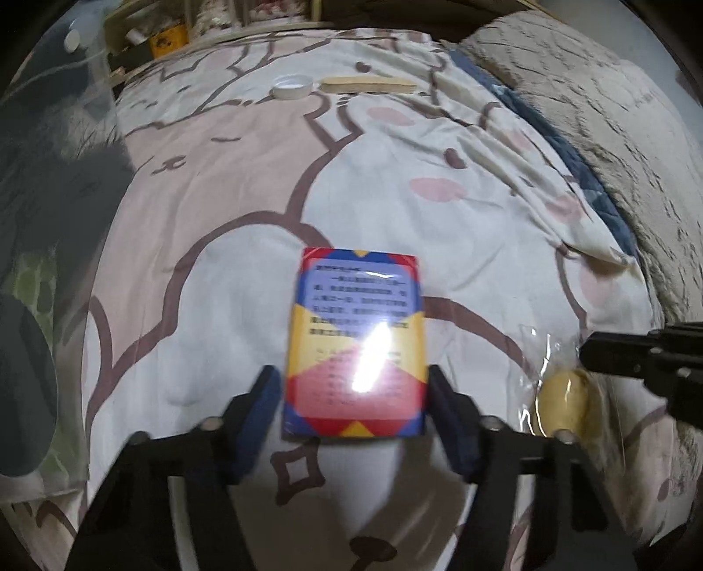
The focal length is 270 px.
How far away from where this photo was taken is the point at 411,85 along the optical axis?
0.894 feet

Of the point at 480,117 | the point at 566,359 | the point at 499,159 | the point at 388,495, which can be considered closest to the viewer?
the point at 388,495

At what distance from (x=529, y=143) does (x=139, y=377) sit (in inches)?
15.56

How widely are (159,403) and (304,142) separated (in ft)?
0.720

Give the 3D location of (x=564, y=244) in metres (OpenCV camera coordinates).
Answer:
(0.176, -0.047, 0.165)

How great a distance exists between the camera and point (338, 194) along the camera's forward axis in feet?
0.559

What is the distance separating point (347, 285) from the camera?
12.2 cm

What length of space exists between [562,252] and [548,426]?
13.8cm

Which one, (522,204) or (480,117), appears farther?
(480,117)

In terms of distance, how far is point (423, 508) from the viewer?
9.7cm

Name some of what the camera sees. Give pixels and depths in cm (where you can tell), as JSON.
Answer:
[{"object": "cartoon bedspread", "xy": [229, 185], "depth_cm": 17.2}, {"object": "fluffy beige blanket", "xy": [593, 110]}, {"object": "white tape roll", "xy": [292, 86], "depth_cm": 25.4}, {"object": "card box", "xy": [356, 338], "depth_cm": 11.2}, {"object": "flat wooden stick", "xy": [367, 84], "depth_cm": 25.8}, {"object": "clear storage bin", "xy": [53, 185]}]

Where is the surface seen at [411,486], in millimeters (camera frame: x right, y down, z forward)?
(29, 86, 102)

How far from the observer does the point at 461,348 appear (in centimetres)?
13.1

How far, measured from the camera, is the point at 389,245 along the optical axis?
15.4 centimetres

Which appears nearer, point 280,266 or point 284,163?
point 280,266

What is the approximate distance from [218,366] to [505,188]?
237mm

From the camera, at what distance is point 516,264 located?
15.7 cm

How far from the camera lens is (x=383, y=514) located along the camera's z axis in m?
0.096
